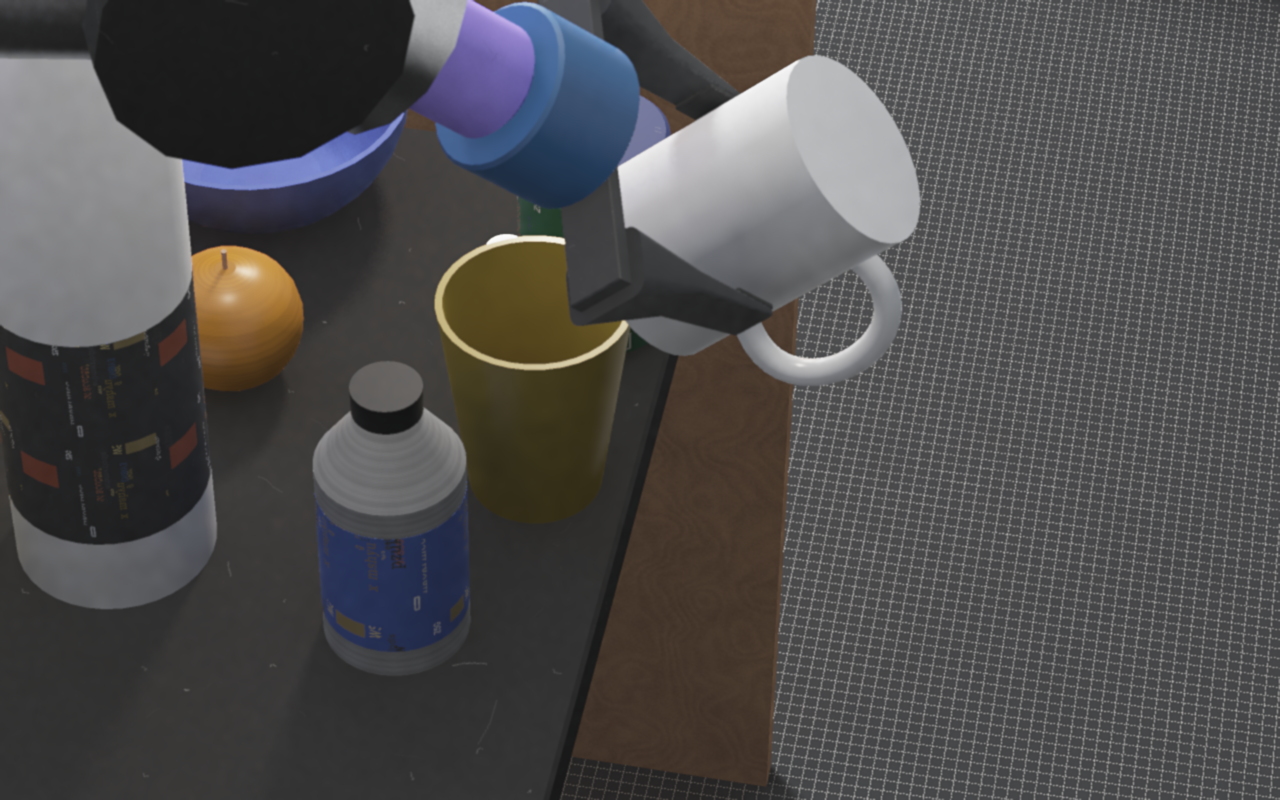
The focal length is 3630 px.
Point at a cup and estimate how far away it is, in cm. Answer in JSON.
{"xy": [523, 409], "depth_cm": 155.5}
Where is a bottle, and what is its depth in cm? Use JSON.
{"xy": [392, 528], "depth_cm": 148.8}
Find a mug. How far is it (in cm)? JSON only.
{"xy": [782, 208], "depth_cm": 124.4}
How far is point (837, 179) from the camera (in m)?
1.247
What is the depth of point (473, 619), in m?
1.574
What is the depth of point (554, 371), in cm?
153.7
